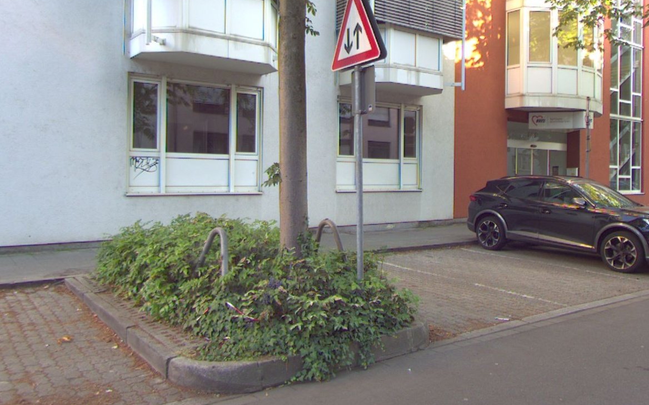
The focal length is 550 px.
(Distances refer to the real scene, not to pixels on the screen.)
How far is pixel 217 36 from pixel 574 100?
38.2 feet

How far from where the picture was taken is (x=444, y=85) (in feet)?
47.8

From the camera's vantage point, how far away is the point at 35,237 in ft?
29.6

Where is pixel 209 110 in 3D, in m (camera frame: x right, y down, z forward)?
(-2.98, -2.28, 14.03)

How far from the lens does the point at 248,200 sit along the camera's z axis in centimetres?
1126

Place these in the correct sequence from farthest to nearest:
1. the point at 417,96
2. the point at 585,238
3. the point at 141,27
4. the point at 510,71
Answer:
1. the point at 510,71
2. the point at 417,96
3. the point at 585,238
4. the point at 141,27

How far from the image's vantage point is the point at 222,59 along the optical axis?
1012cm

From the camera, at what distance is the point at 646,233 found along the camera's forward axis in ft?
28.9

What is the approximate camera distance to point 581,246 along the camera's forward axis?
32.0 ft

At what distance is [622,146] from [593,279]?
53.4 ft

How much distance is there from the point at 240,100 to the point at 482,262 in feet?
24.6

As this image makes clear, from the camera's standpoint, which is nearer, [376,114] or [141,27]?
[141,27]

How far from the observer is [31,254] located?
8.50 meters

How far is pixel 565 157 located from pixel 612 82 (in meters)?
4.23

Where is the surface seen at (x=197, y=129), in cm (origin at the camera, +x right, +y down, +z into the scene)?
(-325, -180, 1396)

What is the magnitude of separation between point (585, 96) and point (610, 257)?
8960 mm

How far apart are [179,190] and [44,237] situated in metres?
2.38

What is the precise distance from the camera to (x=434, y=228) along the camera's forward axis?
1299cm

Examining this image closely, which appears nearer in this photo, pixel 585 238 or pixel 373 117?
pixel 585 238

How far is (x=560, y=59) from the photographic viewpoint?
19.5 meters

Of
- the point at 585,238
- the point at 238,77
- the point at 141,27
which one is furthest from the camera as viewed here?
the point at 238,77

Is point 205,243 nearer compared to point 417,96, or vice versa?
point 205,243

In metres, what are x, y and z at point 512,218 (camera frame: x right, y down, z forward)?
(3.73, 0.31, 10.83)
